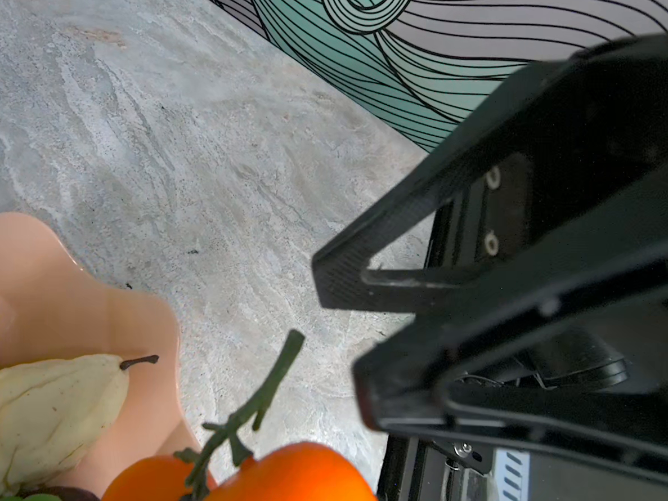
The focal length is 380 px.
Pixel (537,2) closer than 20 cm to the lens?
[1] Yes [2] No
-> 2
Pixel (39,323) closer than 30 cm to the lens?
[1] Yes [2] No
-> 1
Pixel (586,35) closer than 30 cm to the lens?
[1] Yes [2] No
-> 2
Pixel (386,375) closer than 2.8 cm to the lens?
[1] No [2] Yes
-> 1
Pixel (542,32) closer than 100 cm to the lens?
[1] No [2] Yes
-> 2
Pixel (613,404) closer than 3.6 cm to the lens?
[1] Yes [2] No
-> 2
